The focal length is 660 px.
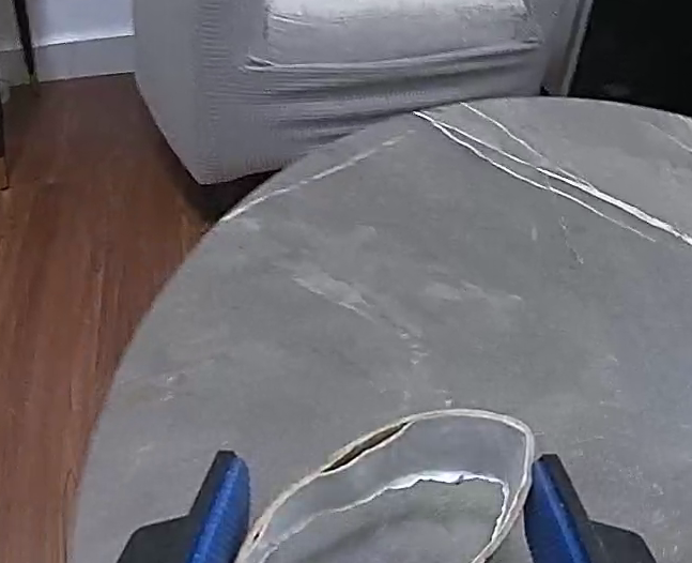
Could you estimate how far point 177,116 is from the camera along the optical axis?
0.972 metres

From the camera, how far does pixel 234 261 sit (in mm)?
213

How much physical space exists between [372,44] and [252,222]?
75.7 cm

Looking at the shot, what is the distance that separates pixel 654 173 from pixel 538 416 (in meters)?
0.170

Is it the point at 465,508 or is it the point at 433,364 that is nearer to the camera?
the point at 465,508

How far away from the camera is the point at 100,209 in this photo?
108.0 cm

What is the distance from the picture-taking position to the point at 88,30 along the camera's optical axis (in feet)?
4.609

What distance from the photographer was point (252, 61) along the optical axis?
0.852 meters

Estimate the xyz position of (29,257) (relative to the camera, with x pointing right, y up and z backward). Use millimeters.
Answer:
(-513, 41, -977)

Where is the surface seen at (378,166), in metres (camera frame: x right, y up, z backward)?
(0.013, 0.047, -0.264)

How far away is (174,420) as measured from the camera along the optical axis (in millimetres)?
165

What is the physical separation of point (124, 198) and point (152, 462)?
103.0 centimetres

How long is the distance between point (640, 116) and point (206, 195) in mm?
894

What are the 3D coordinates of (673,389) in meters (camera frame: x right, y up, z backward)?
(0.102, -0.033, -0.186)

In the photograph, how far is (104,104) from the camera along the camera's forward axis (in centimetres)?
136.0

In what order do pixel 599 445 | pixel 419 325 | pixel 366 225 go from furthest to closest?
pixel 366 225 > pixel 419 325 > pixel 599 445

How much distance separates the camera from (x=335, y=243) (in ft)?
0.737

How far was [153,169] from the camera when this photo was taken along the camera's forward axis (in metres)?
1.174

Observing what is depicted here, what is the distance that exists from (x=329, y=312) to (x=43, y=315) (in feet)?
2.676

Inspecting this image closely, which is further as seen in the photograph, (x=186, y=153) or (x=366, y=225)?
(x=186, y=153)

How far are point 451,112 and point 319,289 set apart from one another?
0.470 feet

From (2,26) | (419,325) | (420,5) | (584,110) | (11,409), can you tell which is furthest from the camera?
(2,26)

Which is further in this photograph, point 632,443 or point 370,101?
point 370,101
